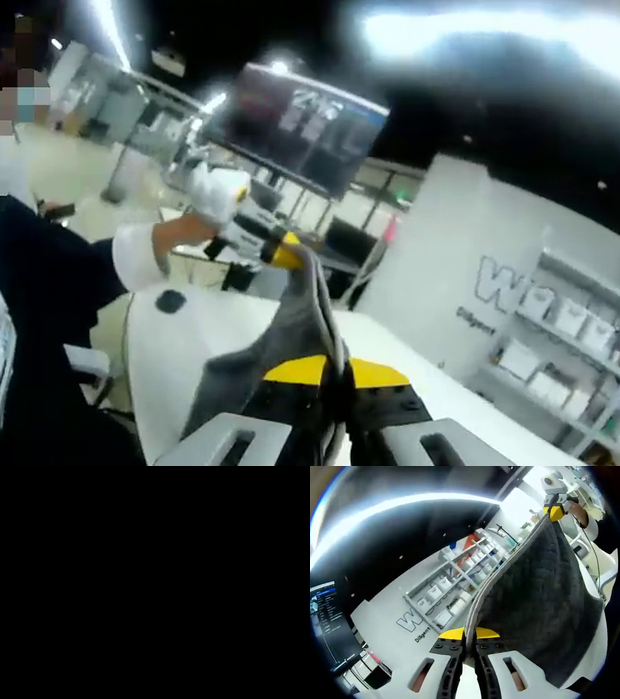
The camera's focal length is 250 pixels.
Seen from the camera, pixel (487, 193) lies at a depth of 7.8 ft.
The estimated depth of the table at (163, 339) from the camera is 1.4 ft.
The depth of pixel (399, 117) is 9.5 ft.
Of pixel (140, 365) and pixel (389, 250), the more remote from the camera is pixel (389, 250).
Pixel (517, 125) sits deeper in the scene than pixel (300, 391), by 5.1 ft.
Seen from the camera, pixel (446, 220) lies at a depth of 8.7 ft.
